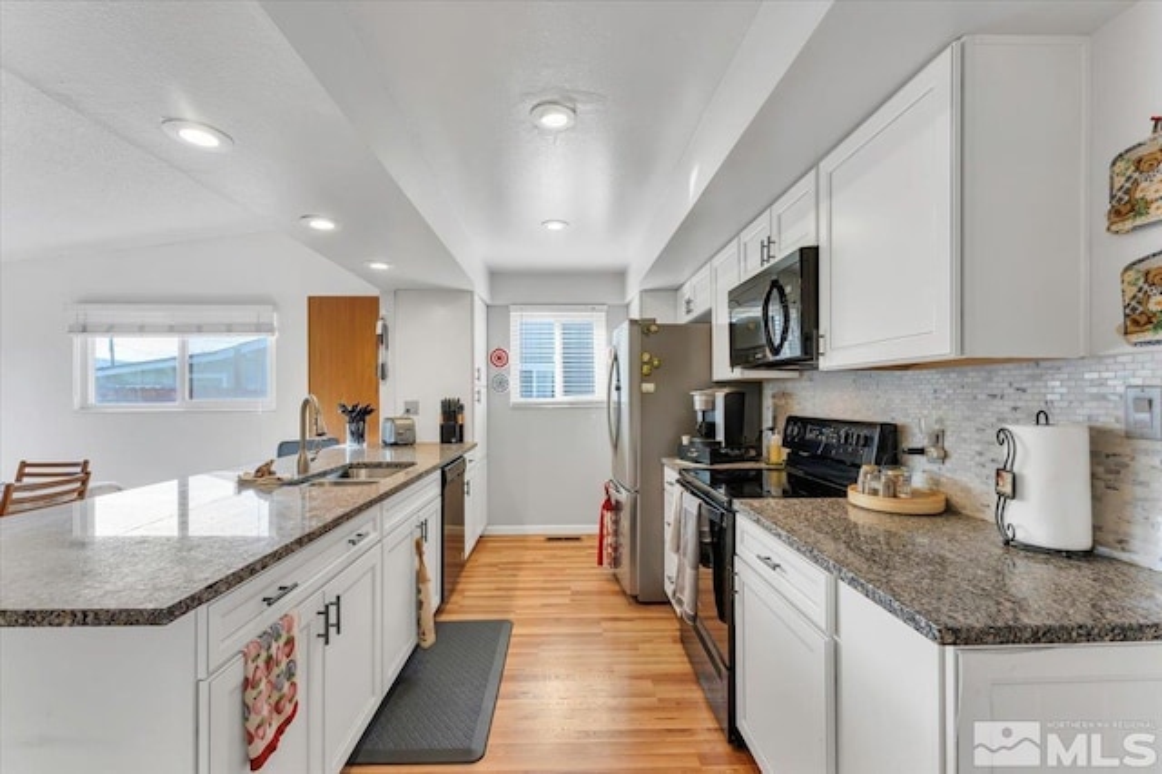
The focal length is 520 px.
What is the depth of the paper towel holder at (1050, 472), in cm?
125.1
